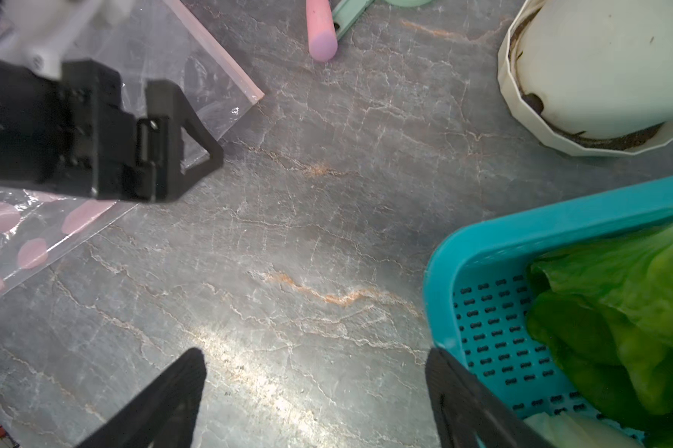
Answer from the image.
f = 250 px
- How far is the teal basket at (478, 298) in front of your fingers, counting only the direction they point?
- 4.1 in
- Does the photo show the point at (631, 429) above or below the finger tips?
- Below
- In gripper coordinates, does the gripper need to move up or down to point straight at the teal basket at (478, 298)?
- Down
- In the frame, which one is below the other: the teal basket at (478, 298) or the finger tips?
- The finger tips
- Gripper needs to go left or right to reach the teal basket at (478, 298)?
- Right
